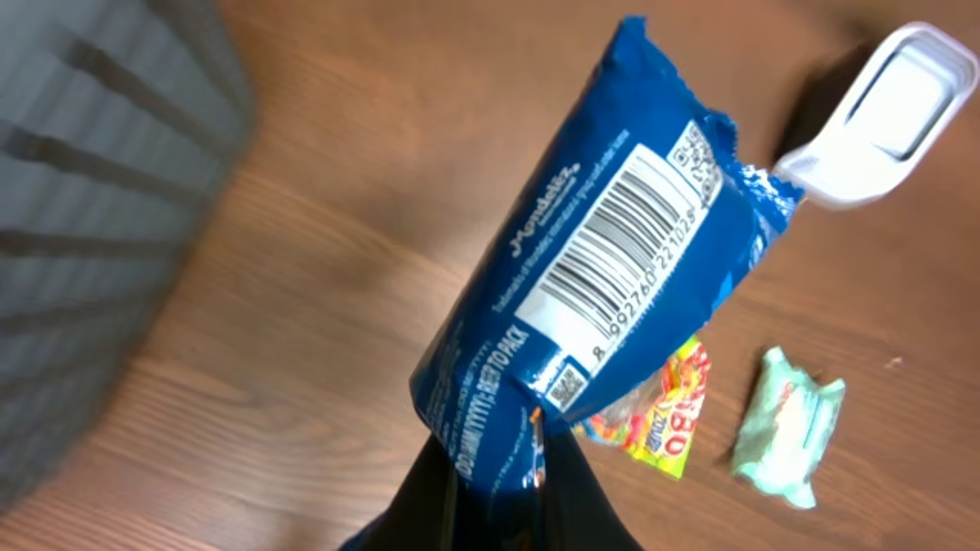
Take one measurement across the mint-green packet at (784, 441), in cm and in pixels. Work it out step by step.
True size ≈ 11.1 cm
Endpoints: (770, 493), (804, 372)
Apparent size = √((804 - 770)² + (493 - 372)²) = 126 px
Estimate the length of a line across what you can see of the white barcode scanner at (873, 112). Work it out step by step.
True size ≈ 10.4 cm
Endpoints: (825, 75), (924, 152)
Apparent size = √((924 - 825)² + (152 - 75)²) = 125 px
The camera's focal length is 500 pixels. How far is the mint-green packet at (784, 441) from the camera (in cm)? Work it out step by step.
Depth = focal length × true size / apparent size = 500 × 11.1 / 126 = 44.0 cm
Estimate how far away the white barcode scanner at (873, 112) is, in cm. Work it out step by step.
Depth = focal length × true size / apparent size = 500 × 10.4 / 125 = 41.6 cm
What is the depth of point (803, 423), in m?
0.426
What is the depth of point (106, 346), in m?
0.327
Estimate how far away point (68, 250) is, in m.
0.224
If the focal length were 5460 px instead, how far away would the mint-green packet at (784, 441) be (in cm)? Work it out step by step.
Depth = focal length × true size / apparent size = 5460 × 11.1 / 126 = 481.0 cm
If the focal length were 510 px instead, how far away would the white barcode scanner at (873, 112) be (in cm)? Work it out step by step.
Depth = focal length × true size / apparent size = 510 × 10.4 / 125 = 42.4 cm
